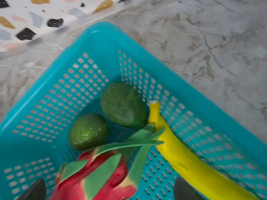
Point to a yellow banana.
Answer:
[201,172]

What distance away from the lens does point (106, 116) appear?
0.26m

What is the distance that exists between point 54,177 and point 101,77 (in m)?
0.19

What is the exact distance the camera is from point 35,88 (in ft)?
0.62

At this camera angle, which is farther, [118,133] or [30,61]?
[30,61]

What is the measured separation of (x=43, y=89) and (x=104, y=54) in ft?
0.35

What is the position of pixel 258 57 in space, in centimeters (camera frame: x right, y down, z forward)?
(18.5, -6.0, 25.2)

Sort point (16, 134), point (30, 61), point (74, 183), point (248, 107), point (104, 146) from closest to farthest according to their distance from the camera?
point (74, 183) → point (104, 146) → point (16, 134) → point (248, 107) → point (30, 61)

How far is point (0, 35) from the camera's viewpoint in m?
0.35

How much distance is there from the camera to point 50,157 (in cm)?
25.5

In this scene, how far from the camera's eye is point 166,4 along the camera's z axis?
30.8 cm

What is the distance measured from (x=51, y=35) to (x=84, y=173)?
36.0 centimetres

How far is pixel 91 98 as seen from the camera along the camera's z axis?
0.27 metres

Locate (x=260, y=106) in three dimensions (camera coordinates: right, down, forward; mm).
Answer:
(177, 10, 233)

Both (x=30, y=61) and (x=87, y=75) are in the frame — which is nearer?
(x=87, y=75)

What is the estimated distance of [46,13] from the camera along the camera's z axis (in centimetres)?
33.1

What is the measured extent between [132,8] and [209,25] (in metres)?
0.15

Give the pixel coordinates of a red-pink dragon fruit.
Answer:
(93, 189)

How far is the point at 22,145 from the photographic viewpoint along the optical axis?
0.718 feet
